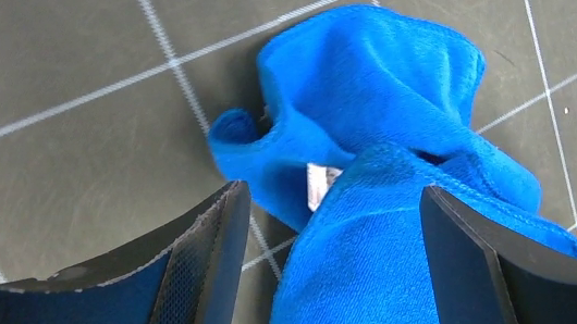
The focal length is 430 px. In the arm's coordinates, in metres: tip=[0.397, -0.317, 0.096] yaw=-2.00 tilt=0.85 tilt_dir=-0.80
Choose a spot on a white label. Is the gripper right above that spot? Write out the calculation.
White label: at (322, 177)
Spot straight below the gripper: (296, 171)
Gap right in the image ~ 0.011 m
Gap up in the image ~ -0.002 m
Image right, in the arm's axes = (cos(yaw), sin(yaw)) = (cos(-2.00), sin(-2.00)) = (-0.416, -0.909)
Image up, in the arm's axes = (-sin(yaw), cos(yaw)) = (0.909, -0.416)
Move = gap right * image right + gap up * image up = 0.011 * (-0.416, -0.909) + (-0.002) * (0.909, -0.416) = (-0.006, -0.009) m
Goal = tip + move = (0.397, -0.317) + (-0.006, -0.009) = (0.391, -0.326) m
Length of the move = sqrt((-0.006)**2 + (-0.009)**2) = 0.011 m
Lined up (within 0.02 m)? 0.011 < 0.02, so yes
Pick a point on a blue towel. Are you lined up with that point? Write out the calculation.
Blue towel: at (370, 87)
Spot straight below the gripper: (296, 171)
Gap right in the image ~ 0.040 m
Gap up in the image ~ 0.038 m
Image right, in the arm's axes = (cos(yaw), sin(yaw)) = (cos(-2.00), sin(-2.00)) = (-0.416, -0.909)
Image up, in the arm's axes = (-sin(yaw), cos(yaw)) = (0.909, -0.416)
Move = gap right * image right + gap up * image up = 0.040 * (-0.416, -0.909) + 0.038 * (0.909, -0.416) = (0.018, -0.052) m
Goal = tip + move = (0.397, -0.317) + (0.018, -0.052) = (0.415, -0.369) m
Length of the move = sqrt(0.018**2 + (-0.052)**2) = 0.055 m
Lined up (within 0.02 m)? 0.055 >= 0.02, so no
